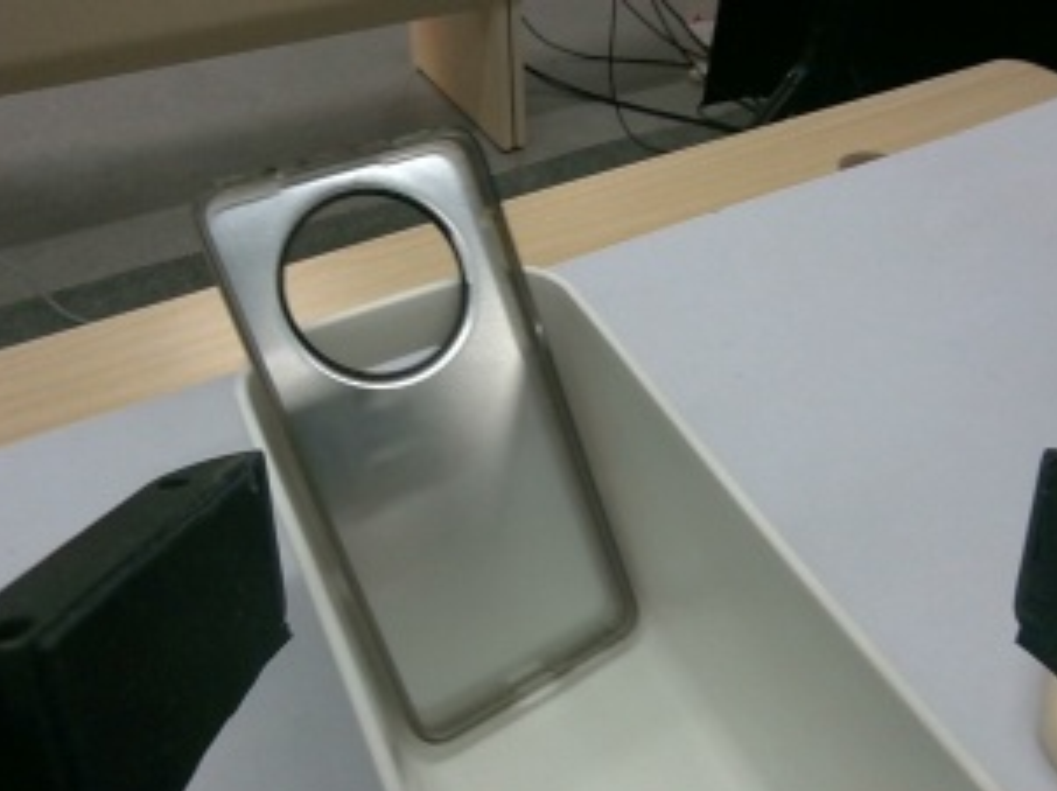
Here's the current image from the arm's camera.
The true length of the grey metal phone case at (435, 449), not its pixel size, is 0.164 meters.
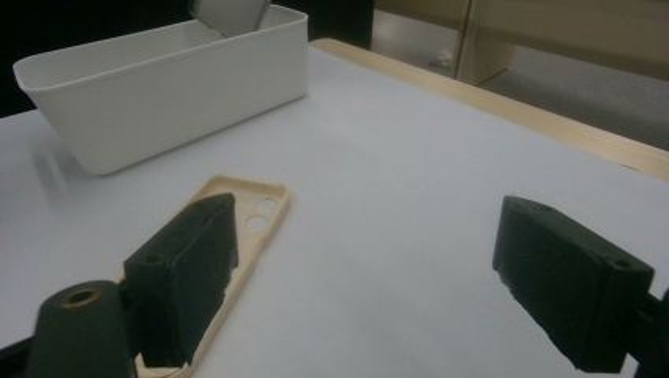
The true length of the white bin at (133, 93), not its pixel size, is 0.253 meters.
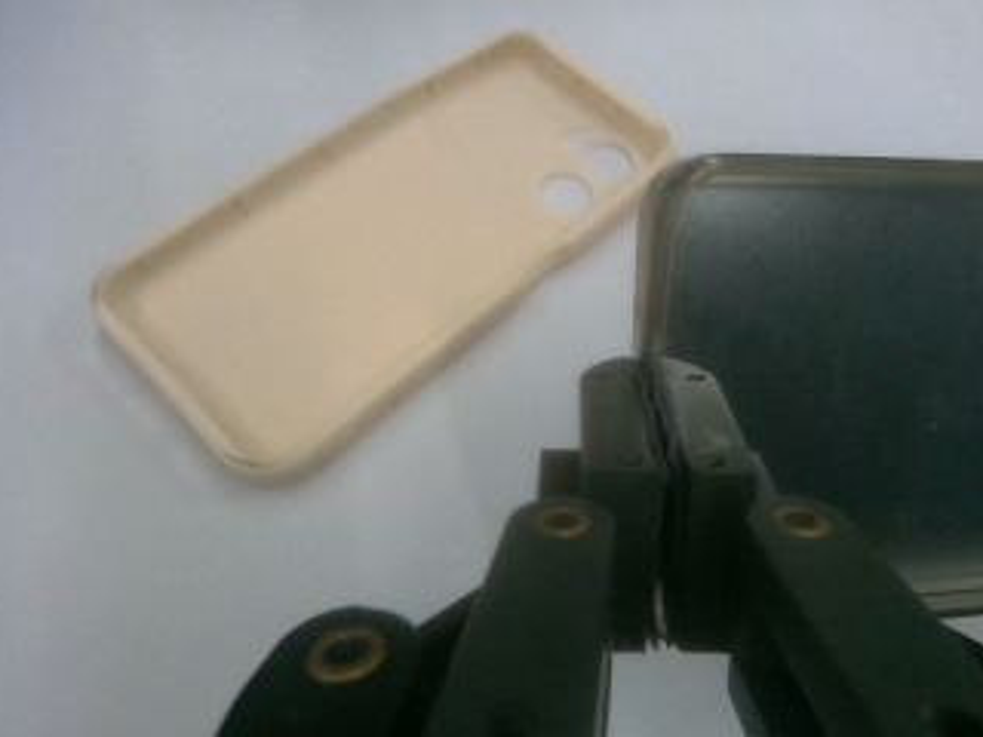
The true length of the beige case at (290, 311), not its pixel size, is 0.169 meters.
